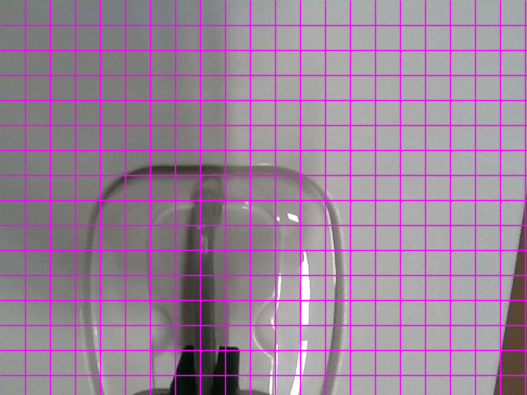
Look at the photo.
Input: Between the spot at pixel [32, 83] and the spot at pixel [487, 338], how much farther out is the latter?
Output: 1.8 in
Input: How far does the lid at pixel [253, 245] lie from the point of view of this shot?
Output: 7.8 in
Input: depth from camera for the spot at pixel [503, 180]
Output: 8.1 in
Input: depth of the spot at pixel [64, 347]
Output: 7.9 in
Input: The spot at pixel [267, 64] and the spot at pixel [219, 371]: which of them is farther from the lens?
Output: the spot at pixel [267, 64]
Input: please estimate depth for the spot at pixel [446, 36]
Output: 7.5 in
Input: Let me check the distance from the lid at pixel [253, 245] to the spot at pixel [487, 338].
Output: 5.0 in
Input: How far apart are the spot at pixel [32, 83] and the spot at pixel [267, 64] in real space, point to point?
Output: 3.7 in
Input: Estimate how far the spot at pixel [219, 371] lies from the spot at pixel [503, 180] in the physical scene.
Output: 6.0 in
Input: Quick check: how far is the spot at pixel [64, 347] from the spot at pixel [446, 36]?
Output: 8.6 in
